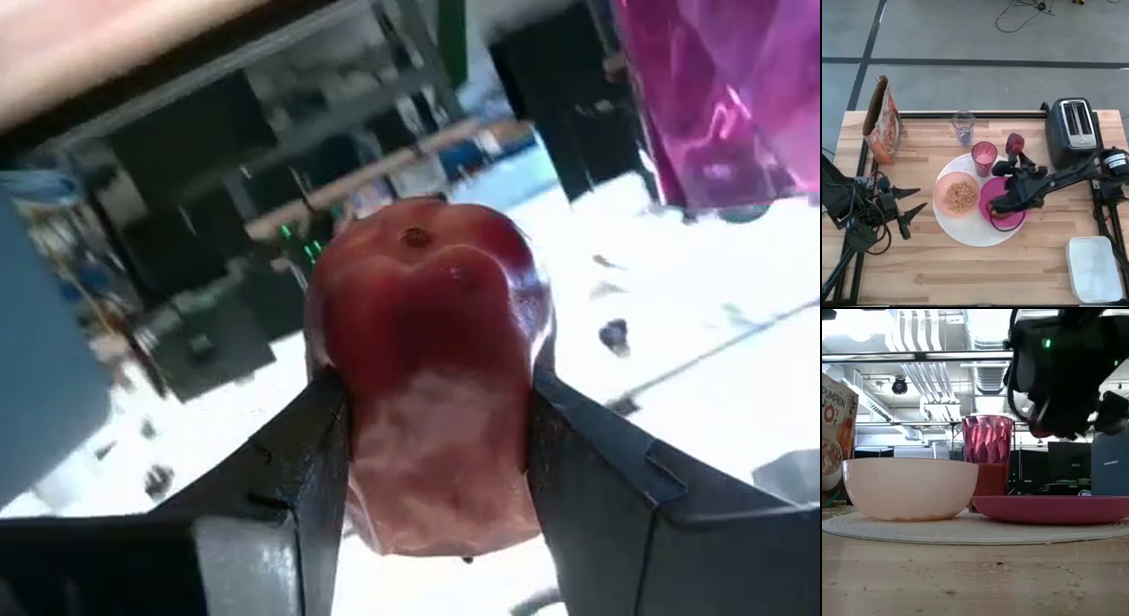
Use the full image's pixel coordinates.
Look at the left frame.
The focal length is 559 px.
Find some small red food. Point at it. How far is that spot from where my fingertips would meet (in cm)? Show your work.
Where the fingertips would meet: at (451, 403), depth: about 10.9 cm
Small red food: at (429, 374), depth: about 9.4 cm
Ahead = object depth - fingertip depth = 9.4 - 10.9 = -1.5 cm
Right of the fingertips: about -0.5 cm
Down from the fingertips: about -0.7 cm
Distance = sqrt(ahead^2 + right^2 + down^2) = sqrt((-1.5)^2 + (-0.5)^2 + (-0.7)^2) = 1.7 cm
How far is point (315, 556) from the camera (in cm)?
7.3
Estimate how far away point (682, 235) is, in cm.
305.5
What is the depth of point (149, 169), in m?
2.343
